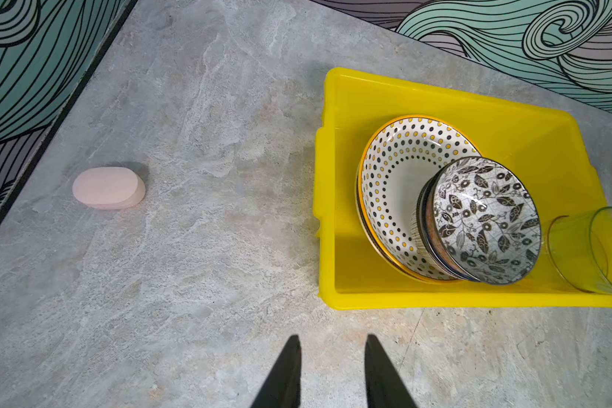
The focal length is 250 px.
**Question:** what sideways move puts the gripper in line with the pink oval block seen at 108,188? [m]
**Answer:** left 0.235 m

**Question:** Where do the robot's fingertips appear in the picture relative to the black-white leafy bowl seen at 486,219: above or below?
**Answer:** below

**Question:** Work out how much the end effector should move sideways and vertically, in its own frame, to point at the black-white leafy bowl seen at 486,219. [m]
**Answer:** right 0.177 m, down 0.056 m

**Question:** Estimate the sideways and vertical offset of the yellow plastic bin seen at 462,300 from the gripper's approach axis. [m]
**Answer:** right 0.127 m, down 0.098 m

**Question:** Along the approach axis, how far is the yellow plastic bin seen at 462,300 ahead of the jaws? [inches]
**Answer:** 4.4 in

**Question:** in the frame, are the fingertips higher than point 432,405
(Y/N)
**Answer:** Y

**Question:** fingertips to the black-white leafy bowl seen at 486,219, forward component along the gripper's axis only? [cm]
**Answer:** 18.1 cm

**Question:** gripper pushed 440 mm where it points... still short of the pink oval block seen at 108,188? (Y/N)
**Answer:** N

